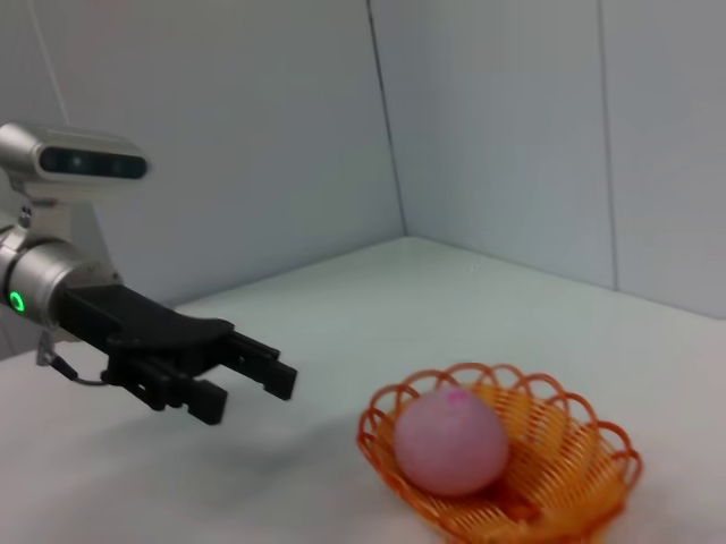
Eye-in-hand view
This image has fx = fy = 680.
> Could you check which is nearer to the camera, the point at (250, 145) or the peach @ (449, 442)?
The peach @ (449, 442).
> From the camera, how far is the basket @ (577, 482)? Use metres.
About 0.376 metres.
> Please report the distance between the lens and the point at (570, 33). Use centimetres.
About 60.6 centimetres.
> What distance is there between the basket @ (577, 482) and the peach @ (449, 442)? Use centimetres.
About 7.2 centimetres.
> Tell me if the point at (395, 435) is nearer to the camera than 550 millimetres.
Yes.
